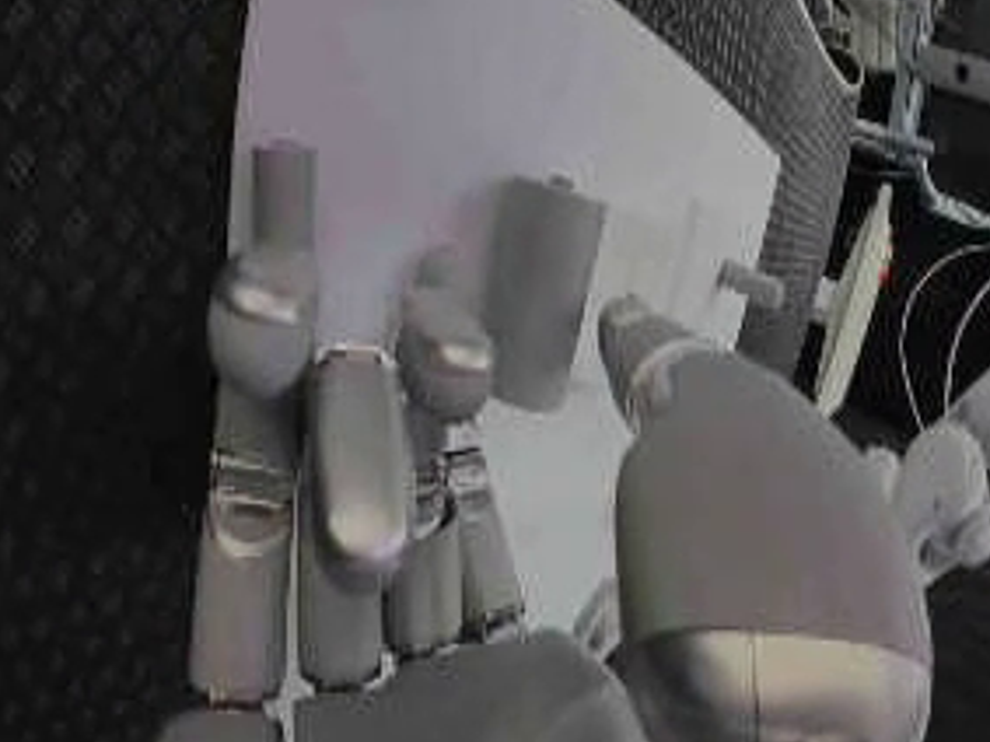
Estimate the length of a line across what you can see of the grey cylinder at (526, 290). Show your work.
True size ≈ 3.5 cm
Edges: (487, 283), (587, 303)
Size in pixels = √((587 − 487)² + (303 − 283)²) = 102 px
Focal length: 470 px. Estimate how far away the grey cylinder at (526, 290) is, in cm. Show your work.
Depth = focal length × true size ÷ size in pixels = 470 × 3.5 ÷ 102 = 16.1 cm
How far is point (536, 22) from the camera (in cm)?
14.2
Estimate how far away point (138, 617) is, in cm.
10.4
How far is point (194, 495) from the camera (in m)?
0.11
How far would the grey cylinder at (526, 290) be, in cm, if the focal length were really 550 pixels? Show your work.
Depth = focal length × true size ÷ size in pixels = 550 × 3.5 ÷ 102 = 18.9 cm
